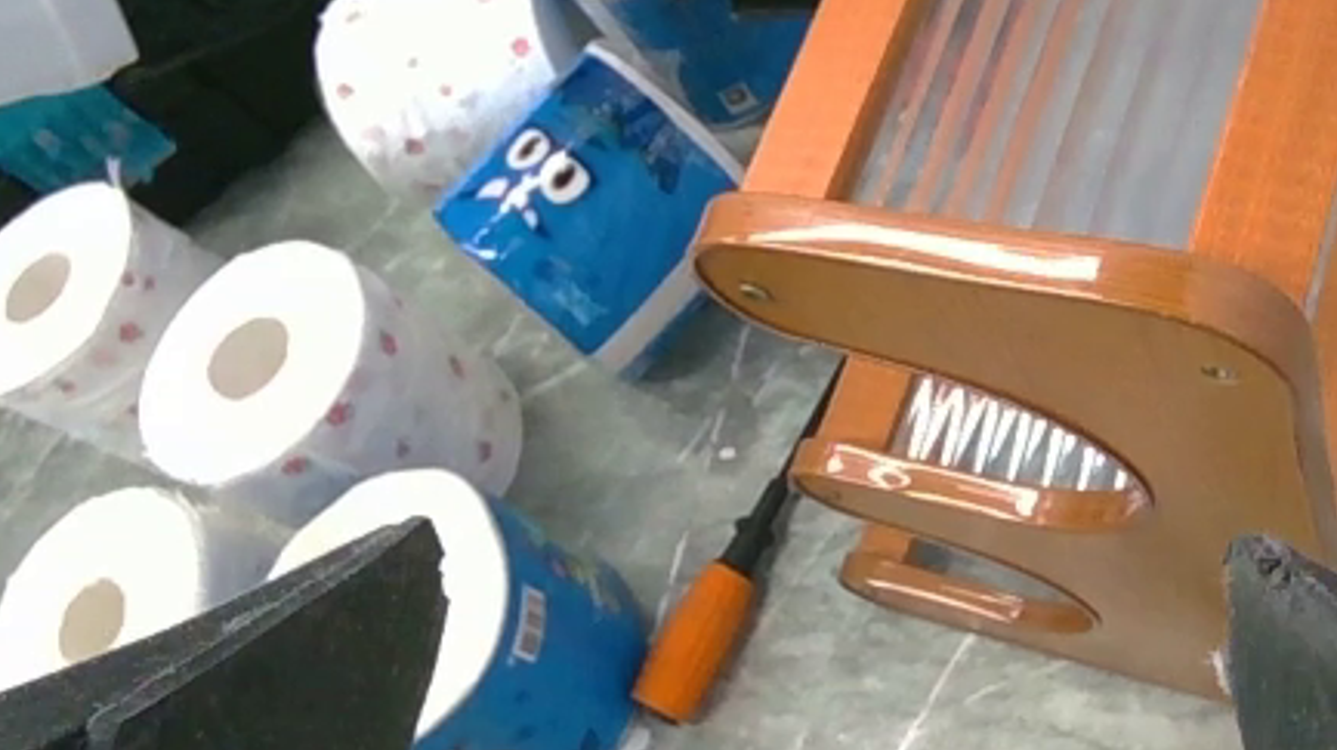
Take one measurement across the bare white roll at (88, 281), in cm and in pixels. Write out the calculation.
Actual span ~ 10.9 cm
Opposite edges: (34, 418), (123, 194)
Span in pixels = sqrt((123 - 34)**2 + (418 - 194)**2) = 241 px
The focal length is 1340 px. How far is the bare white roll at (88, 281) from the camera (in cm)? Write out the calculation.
Distance = focal length * actual span / span in pixels = 1340 * 10.9 / 241 = 60.6 cm
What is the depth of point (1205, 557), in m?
0.300
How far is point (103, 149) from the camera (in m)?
0.682
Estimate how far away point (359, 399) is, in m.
0.526
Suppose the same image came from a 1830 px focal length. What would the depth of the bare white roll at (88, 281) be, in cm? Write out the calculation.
Distance = focal length * actual span / span in pixels = 1830 * 10.9 / 241 = 82.8 cm
